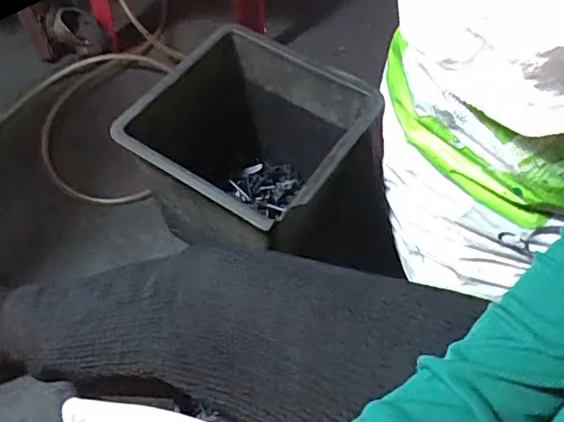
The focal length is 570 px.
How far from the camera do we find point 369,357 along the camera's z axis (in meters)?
0.418

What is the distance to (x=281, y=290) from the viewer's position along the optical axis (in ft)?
1.492

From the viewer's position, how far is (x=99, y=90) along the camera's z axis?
1150 mm

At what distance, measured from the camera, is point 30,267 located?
0.937 metres

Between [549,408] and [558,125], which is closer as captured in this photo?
[549,408]

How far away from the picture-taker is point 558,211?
1.890 feet

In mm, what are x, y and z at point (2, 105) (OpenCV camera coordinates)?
(-546, -207, 1104)

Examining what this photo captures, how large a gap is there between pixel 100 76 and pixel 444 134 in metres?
0.769

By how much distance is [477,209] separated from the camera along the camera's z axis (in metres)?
0.638

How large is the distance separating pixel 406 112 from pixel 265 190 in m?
0.327

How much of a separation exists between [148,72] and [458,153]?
28.64 inches

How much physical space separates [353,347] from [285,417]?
0.080 metres

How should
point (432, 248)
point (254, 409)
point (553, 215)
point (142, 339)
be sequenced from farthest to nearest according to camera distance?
point (432, 248) → point (553, 215) → point (142, 339) → point (254, 409)

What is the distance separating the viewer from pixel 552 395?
13.80 inches

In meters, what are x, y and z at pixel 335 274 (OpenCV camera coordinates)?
(0.046, 0.055, 0.490)

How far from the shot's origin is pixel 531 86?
18.49 inches

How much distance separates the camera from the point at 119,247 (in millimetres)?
890

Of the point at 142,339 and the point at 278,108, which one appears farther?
the point at 278,108

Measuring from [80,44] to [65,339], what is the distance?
0.723 m

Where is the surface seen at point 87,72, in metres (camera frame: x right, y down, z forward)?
(-0.401, -0.285, 1.162)

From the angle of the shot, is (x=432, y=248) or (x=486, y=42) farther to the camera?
(x=486, y=42)

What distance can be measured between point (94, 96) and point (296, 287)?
848 mm

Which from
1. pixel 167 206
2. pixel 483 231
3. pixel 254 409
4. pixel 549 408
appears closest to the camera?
pixel 549 408
